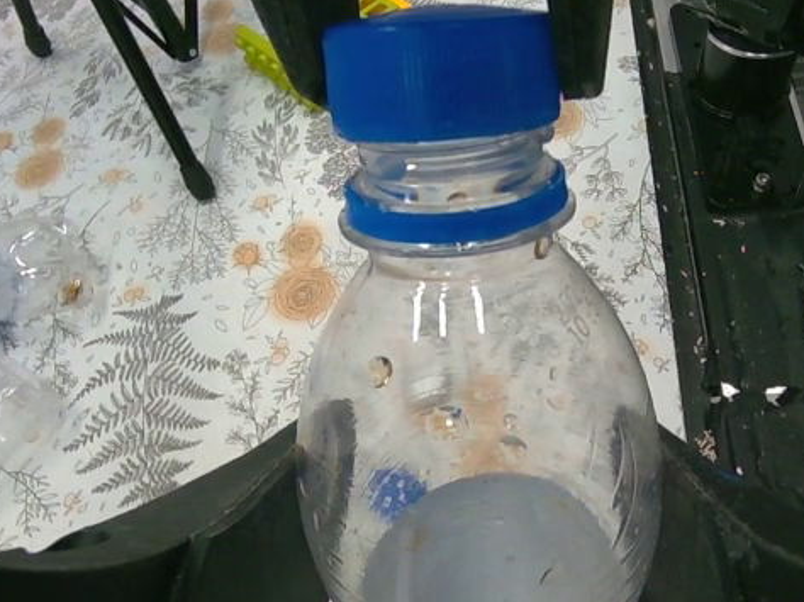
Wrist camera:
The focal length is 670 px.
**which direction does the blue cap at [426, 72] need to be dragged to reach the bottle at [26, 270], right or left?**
left

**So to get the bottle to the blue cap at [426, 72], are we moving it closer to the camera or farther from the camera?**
closer

